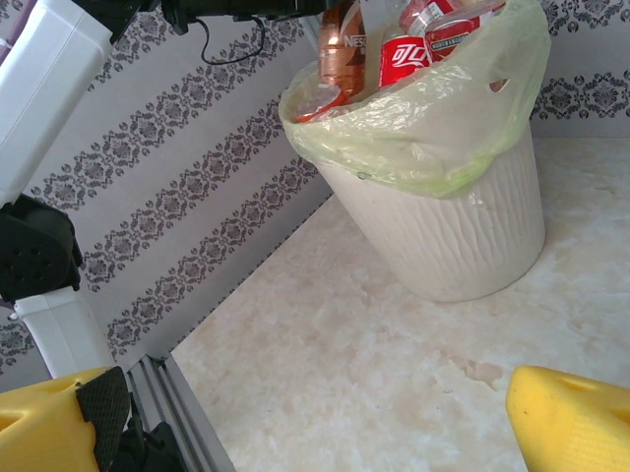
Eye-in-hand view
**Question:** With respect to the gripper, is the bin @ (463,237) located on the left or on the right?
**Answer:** The side of the gripper that the bin @ (463,237) is on is the right.

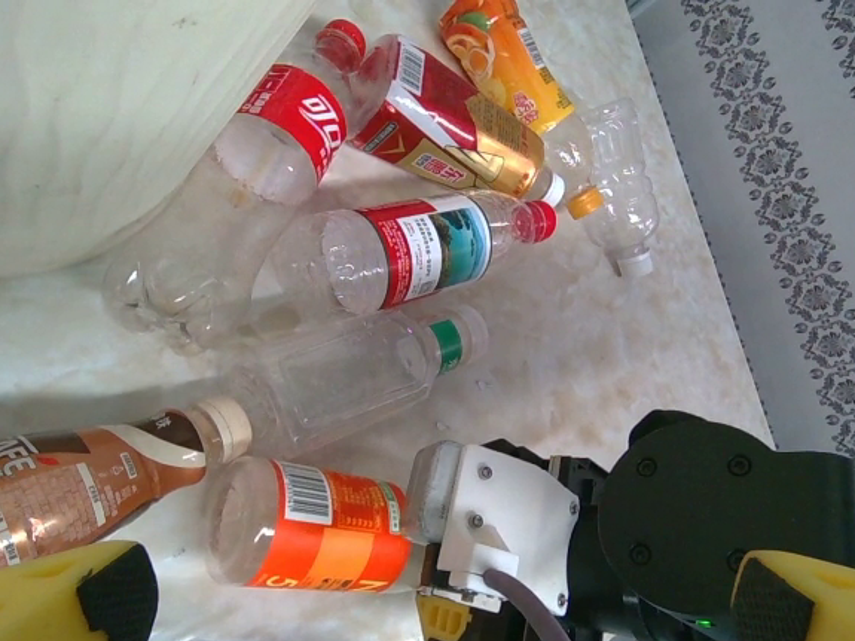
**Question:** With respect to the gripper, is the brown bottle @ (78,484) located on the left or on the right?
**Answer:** The side of the gripper that the brown bottle @ (78,484) is on is the left.

